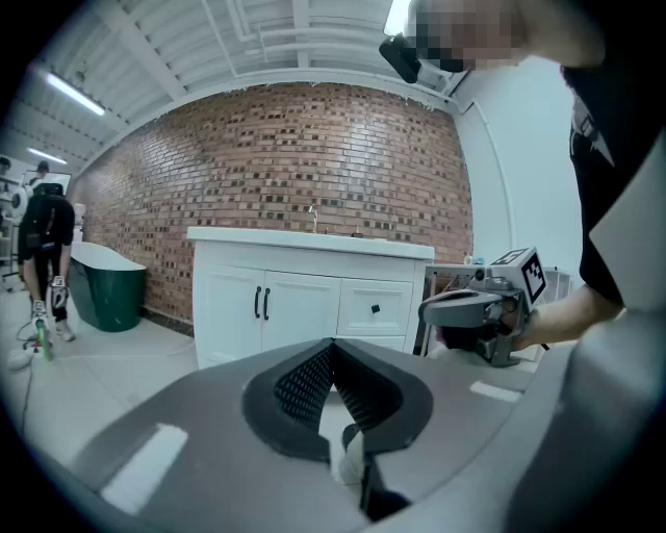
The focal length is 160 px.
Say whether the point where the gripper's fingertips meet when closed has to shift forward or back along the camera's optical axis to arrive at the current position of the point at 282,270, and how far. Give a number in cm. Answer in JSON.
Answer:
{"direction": "forward", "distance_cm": 47.0}

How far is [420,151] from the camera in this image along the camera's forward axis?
1.123m

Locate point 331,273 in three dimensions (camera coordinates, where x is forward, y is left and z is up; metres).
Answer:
(0.589, 0.009, -0.032)

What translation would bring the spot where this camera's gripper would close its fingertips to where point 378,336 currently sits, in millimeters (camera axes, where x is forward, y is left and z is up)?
(494, -176, -245)

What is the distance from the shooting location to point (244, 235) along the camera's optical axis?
527mm

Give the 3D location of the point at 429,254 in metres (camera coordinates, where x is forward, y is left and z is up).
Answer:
(0.581, -0.387, 0.041)

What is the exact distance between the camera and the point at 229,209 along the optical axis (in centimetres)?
101.7

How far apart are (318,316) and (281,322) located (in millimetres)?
150

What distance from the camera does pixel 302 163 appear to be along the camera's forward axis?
3.449ft

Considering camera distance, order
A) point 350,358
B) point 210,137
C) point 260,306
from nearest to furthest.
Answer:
point 350,358 → point 260,306 → point 210,137

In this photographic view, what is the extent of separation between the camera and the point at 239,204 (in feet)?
3.355

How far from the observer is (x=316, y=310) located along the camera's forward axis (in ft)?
1.928

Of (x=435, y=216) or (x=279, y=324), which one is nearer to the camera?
(x=279, y=324)

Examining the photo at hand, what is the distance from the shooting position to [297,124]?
104.3 cm

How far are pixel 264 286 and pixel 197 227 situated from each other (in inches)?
14.88

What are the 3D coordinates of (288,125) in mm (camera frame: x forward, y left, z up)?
(1038, 377, 1172)

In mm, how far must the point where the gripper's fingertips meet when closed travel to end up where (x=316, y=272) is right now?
483

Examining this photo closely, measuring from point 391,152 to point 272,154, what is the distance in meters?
0.967

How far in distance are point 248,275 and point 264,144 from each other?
44.66 inches

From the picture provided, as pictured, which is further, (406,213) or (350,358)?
(406,213)

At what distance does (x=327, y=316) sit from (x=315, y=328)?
65mm

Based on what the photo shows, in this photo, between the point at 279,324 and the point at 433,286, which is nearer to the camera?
the point at 279,324

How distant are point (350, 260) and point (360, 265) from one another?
45 millimetres

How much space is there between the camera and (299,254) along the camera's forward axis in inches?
22.94

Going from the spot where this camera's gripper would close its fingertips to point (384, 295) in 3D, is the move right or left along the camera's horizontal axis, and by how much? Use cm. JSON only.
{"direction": "right", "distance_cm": 19.4}

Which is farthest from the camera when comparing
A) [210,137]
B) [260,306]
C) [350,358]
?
[210,137]

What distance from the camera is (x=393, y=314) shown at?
60.6 centimetres
